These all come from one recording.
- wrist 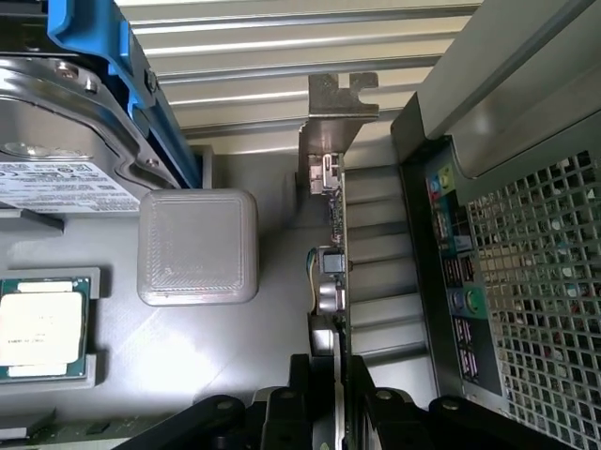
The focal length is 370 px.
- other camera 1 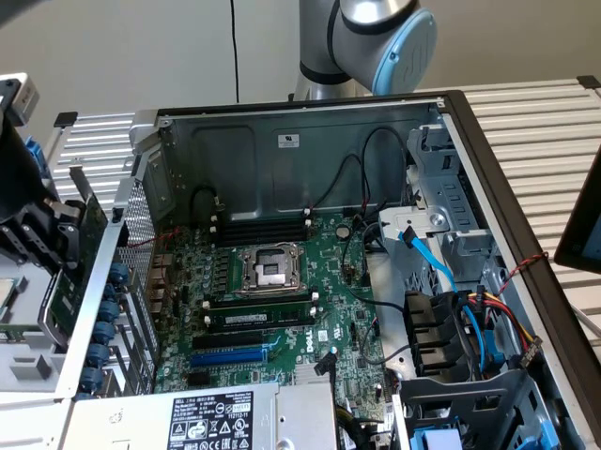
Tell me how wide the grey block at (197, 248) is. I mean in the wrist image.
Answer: The breadth of the grey block at (197, 248) is about 0.03 m.
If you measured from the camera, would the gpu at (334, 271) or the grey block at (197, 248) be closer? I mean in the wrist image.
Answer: Between the gpu at (334, 271) and the grey block at (197, 248), the one that comes first in depth is the grey block.
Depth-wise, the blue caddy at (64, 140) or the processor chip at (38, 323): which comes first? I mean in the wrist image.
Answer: Weighing the blue caddy at (64, 140) against the processor chip at (38, 323) for camera distance, the nearer is the blue caddy.
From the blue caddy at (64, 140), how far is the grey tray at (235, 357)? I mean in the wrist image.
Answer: The segment joining the blue caddy at (64, 140) and the grey tray at (235, 357) has a length of 0.15 m.
